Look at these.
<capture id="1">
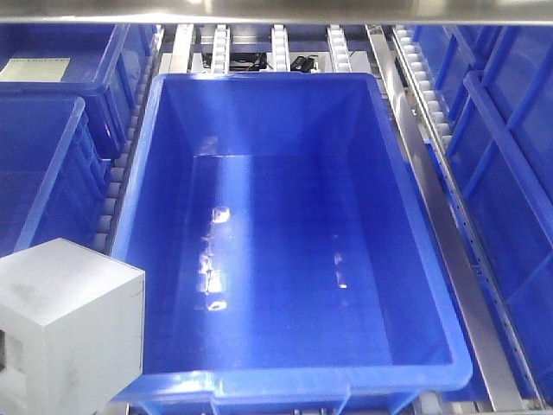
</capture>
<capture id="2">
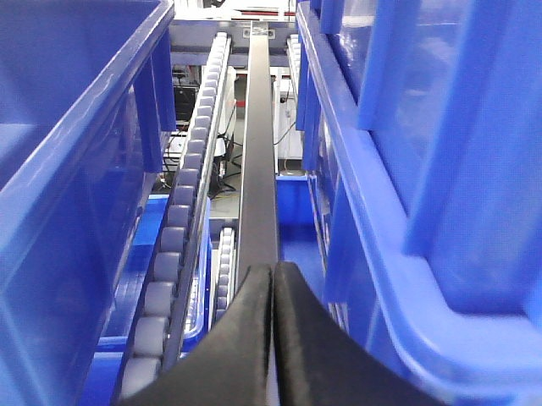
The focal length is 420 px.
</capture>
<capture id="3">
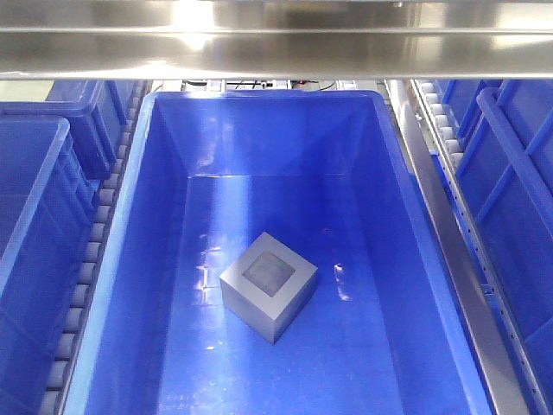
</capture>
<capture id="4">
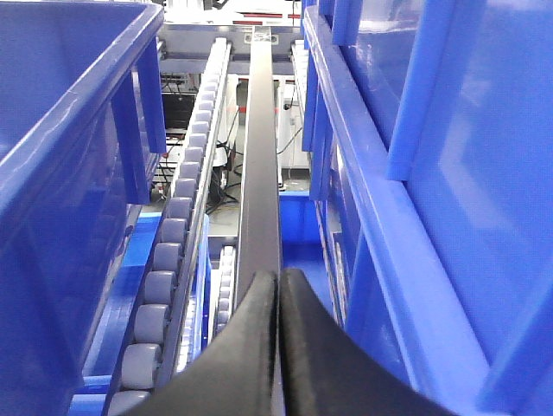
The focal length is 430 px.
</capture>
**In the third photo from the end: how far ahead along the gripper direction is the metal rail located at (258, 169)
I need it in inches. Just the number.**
15.2

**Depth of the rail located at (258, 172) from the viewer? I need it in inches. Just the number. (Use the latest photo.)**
19.9

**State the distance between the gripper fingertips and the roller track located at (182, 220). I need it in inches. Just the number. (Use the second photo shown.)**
11.9

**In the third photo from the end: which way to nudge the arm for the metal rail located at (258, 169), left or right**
left

